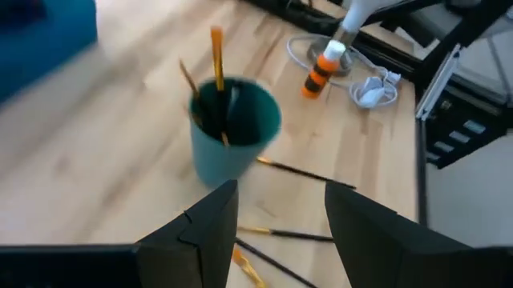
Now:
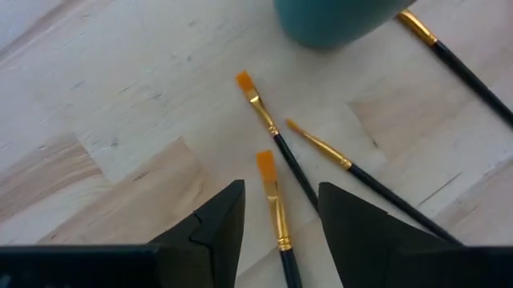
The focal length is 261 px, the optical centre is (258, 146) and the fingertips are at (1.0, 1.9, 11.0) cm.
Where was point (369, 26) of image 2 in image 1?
[243, 167]
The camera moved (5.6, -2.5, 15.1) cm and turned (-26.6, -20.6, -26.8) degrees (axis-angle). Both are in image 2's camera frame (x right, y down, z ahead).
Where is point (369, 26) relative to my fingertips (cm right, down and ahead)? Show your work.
Same point in image 1: (243, 167)
Lens distortion: too large to triangulate
Depth ≈ 11.6 cm
Right of the camera = (x − centre x) × depth ÷ focal length = (369 − 258) × 11.6 ÷ 261 = 4.9 cm
Down from the camera = (y − centre y) × depth ÷ focal length = (26 − 146) × 11.6 ÷ 261 = -5.3 cm
Offset = (right, down, depth) − fingertips = (4.9, -5.3, 11.6) − (1.0, 1.9, 11.0) = (3.9, -7.2, 0.6) cm
Between the fingers? no
